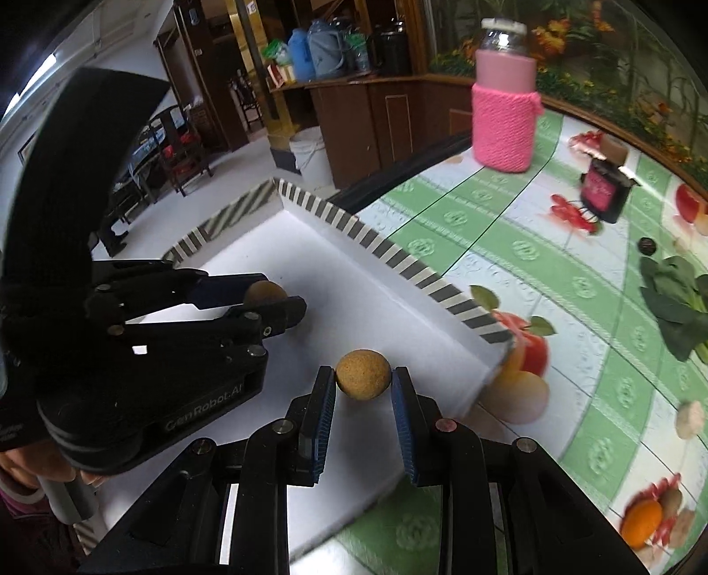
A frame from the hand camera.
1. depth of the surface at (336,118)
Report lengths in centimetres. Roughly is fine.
about 118cm
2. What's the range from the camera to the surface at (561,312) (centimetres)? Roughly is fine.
about 15cm
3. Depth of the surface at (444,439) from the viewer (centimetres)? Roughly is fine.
about 7cm
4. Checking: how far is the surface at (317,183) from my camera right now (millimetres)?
about 1691mm
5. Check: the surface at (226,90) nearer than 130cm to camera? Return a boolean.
false
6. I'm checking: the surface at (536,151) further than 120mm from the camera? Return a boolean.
true
